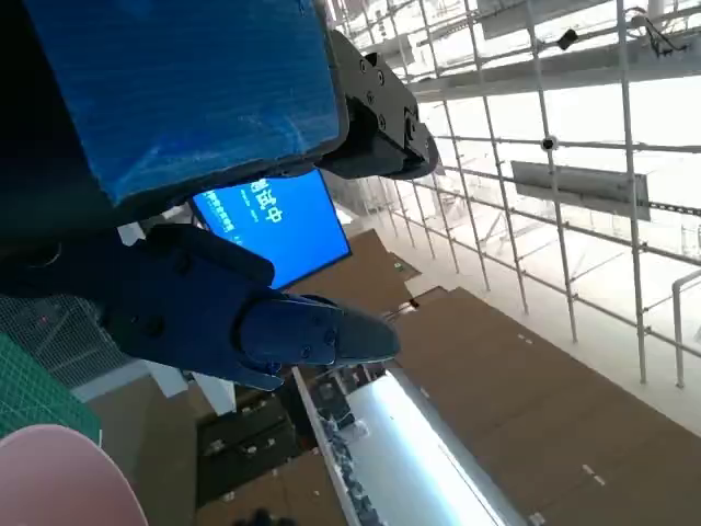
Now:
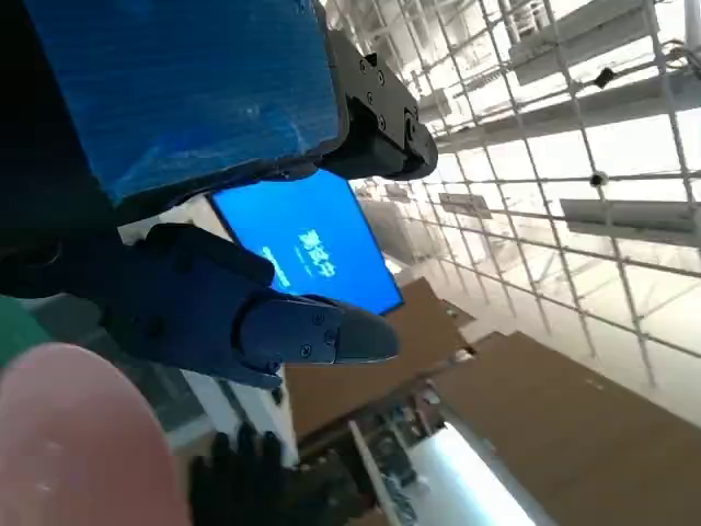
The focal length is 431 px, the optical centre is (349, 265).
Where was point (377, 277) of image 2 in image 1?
[327, 228]
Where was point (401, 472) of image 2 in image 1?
[339, 416]
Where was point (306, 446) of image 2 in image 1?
[247, 390]
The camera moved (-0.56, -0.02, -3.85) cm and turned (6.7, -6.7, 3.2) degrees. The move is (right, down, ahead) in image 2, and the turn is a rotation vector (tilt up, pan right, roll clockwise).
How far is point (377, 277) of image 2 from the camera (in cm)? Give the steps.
Match in image 1: (327, 228)
Lens distortion: small
Without the rotation = (327, 228) rotated by (-6.7, 6.7, -3.2) degrees = (377, 278)
Shift in y = 278 - 277 = 1 px, too small to triangulate
Estimated depth ≈ 130.8 cm
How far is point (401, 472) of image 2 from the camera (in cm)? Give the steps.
Match in image 1: (339, 416)
Lens distortion: small
Without the rotation = (339, 416) rotated by (-6.7, 6.7, -3.2) degrees = (401, 475)
Shift in y = 475 - 472 = 3 px, too small to triangulate
Estimated depth ≈ 325.5 cm
